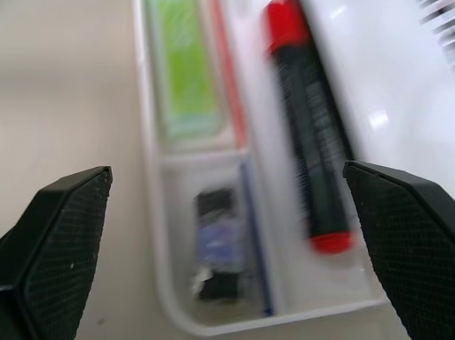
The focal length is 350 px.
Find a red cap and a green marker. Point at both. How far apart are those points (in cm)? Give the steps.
Red cap: at (288, 28), depth ≈ 16.5 cm
Green marker: at (190, 114), depth ≈ 15.3 cm
Difference in the image plane ≈ 6.3 cm
Depth difference = 16.5 - 15.3 = 1.2 cm
Total distance = √(difference in the image plane² + depth difference²) = √(6.3² + 1.2²) = 6.4 cm
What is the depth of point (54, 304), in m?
0.063
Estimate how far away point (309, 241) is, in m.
0.135
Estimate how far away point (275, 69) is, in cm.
16.6
